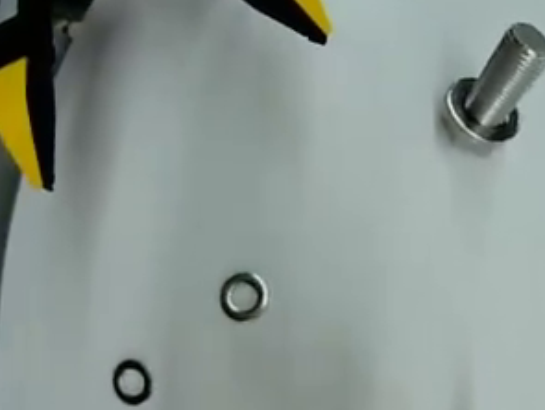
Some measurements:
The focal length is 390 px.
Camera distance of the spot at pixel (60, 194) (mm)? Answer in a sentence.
The range from the camera to the spot at pixel (60, 194) is 177 millimetres.
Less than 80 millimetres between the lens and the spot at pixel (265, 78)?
No
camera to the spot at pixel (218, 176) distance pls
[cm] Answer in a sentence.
The spot at pixel (218, 176) lies at roughly 16.9 centimetres from the camera.
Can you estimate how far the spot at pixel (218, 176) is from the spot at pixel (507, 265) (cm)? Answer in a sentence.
The distance of the spot at pixel (507, 265) from the spot at pixel (218, 176) is about 12.9 centimetres.
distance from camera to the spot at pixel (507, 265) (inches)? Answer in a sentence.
From the viewpoint of this photo, the spot at pixel (507, 265) is 5.7 inches away.
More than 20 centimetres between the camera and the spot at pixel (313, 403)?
No
